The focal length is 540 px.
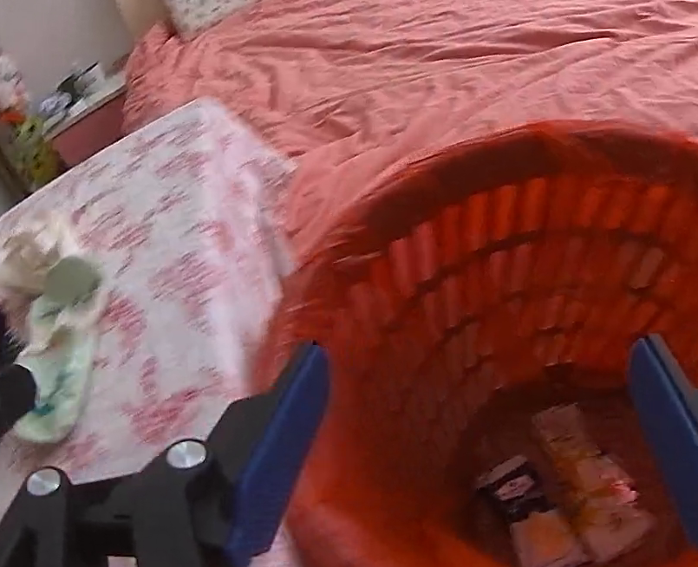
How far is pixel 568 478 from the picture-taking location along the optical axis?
0.373 meters

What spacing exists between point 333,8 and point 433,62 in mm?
697

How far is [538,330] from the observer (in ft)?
1.259

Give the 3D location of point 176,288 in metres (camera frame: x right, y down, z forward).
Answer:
(-0.099, 0.005, 0.295)

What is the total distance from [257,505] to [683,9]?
1.156 metres

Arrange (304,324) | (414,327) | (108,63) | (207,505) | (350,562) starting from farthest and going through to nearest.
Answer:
(108,63) → (414,327) → (304,324) → (350,562) → (207,505)

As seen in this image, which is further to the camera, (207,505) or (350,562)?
(350,562)

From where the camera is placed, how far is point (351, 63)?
113.1 centimetres

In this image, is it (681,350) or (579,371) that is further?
(579,371)

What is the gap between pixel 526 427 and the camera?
417 mm

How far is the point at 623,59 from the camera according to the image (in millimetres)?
740

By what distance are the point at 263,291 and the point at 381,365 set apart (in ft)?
0.277

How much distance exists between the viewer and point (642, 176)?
0.262 m

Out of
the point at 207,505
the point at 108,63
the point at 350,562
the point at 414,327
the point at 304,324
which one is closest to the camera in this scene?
the point at 207,505

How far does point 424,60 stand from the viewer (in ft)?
3.339

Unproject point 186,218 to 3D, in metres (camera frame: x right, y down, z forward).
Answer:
(-0.110, -0.040, 0.345)

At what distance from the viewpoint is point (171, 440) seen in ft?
0.725

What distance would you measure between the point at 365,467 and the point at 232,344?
0.291 feet

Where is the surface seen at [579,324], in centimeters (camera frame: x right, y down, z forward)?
(17.0, 3.4, 37.2)

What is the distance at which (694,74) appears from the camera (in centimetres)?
65.2

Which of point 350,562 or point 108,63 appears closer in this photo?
point 350,562

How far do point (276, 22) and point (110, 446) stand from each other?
165.1 centimetres

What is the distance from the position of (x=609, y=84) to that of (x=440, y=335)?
0.580 m
